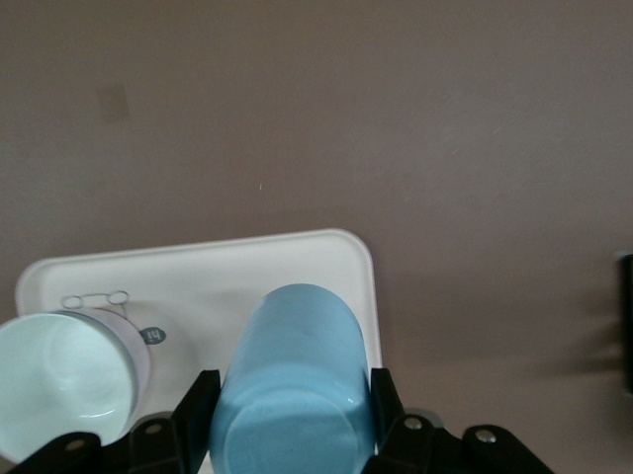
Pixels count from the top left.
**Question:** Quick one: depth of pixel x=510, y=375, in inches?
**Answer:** 13.7

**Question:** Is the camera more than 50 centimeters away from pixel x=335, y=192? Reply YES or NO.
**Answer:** NO.

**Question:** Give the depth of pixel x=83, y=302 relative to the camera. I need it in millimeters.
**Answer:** 335

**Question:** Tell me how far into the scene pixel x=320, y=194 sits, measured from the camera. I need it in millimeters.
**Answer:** 332

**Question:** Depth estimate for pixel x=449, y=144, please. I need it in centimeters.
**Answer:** 33.1

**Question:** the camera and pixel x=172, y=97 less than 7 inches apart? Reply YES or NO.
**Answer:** NO.

